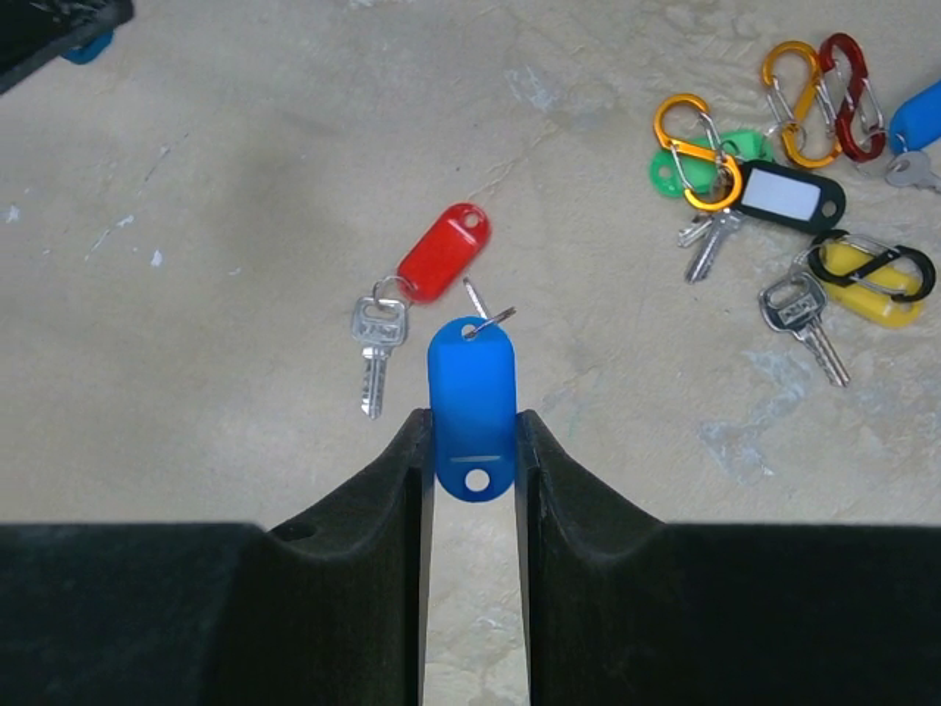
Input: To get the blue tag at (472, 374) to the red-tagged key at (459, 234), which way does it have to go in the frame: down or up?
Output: up
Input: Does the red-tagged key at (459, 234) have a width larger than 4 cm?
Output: no
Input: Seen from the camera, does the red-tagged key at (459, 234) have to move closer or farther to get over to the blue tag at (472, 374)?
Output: closer
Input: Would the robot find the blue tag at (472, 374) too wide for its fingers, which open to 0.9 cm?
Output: yes
